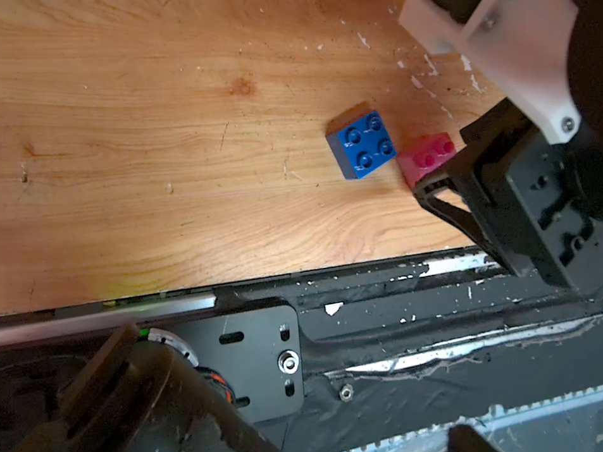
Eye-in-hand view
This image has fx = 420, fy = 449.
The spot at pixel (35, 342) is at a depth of 9.3 inches.
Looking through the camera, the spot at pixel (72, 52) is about 9.0 inches away.
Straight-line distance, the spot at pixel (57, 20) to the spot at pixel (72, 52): 0.7 inches.
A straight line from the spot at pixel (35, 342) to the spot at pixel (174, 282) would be 3.4 inches long.
